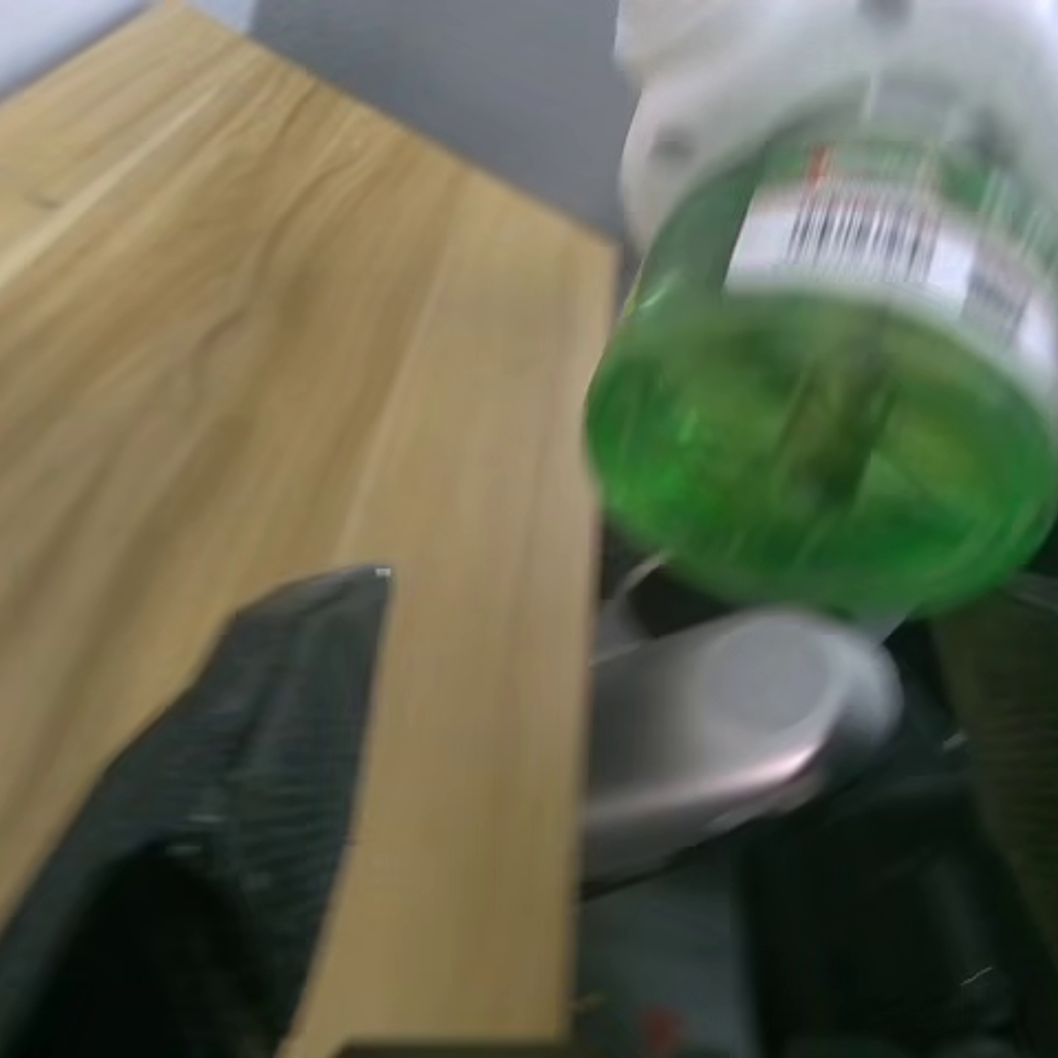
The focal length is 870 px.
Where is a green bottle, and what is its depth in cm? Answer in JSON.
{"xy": [924, 342], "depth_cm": 7.6}
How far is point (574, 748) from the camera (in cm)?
29.4
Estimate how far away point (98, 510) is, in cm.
25.4
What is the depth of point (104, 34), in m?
0.423
